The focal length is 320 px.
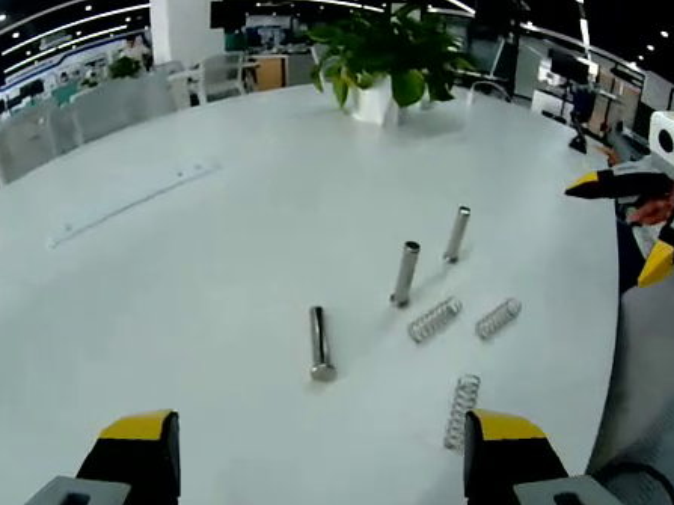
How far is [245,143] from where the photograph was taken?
1.872 feet

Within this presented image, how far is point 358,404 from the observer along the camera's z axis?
0.615ft

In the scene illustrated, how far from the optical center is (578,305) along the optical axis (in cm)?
26.6

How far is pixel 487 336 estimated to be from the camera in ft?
0.762

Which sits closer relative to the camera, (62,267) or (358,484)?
(358,484)

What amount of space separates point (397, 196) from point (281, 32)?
6.307m

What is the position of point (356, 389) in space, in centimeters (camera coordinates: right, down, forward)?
(1.4, 9.0, 19.6)

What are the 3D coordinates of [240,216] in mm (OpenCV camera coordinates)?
(-111, -43, 359)

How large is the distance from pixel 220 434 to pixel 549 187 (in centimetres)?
64.2

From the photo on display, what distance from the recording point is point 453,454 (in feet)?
0.521

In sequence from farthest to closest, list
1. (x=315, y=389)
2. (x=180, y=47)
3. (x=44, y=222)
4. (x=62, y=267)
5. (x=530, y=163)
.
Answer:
(x=180, y=47), (x=530, y=163), (x=44, y=222), (x=62, y=267), (x=315, y=389)

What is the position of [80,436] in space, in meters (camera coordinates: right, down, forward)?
(-0.176, 0.124, 0.139)

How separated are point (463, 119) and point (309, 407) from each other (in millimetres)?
937

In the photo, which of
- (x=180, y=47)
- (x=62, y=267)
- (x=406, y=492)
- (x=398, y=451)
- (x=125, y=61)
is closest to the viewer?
(x=406, y=492)

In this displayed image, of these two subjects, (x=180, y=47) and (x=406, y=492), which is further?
(x=180, y=47)

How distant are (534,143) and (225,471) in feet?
3.339

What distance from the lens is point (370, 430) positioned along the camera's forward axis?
0.568 ft

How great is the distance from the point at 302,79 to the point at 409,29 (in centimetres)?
439.0

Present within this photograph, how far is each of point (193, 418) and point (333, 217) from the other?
256 mm

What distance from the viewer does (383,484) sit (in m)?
0.145

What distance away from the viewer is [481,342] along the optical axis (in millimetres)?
229

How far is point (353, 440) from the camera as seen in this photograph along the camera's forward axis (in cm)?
16.7
